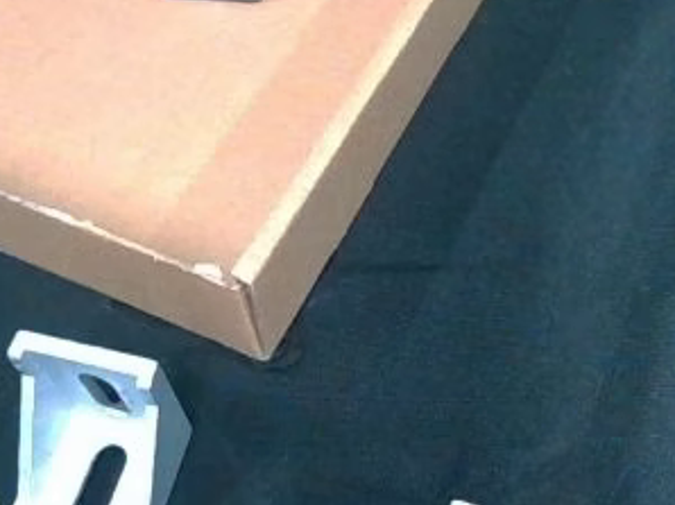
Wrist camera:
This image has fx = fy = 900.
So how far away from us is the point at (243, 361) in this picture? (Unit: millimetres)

242 millimetres

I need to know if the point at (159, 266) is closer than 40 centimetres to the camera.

yep

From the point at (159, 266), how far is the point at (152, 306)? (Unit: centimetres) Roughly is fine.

3 centimetres

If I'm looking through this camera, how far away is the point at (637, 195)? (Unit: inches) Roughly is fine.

11 inches

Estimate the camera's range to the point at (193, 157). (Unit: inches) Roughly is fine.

11 inches

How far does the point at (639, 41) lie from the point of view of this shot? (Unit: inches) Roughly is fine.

12 inches

